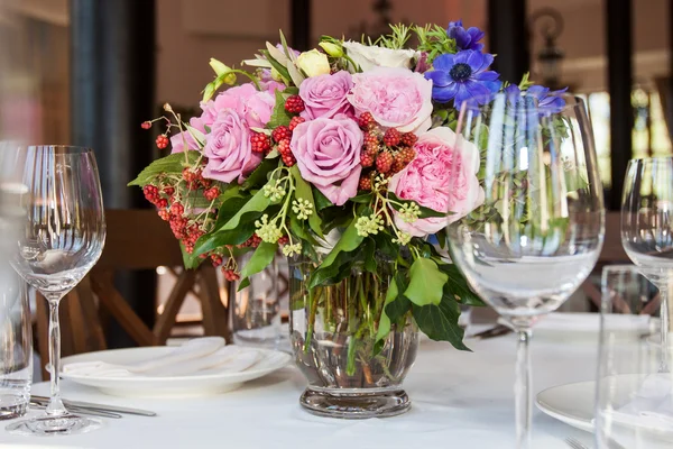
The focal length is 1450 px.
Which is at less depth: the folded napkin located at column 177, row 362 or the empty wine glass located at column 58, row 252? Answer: empty wine glass
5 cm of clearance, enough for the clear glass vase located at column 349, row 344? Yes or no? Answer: No
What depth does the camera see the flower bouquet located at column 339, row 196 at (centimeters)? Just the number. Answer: 129.4
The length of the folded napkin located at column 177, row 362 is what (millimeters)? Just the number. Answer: 206
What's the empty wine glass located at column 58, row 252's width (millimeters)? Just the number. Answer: 77
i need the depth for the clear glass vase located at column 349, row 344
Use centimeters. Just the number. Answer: 134.8
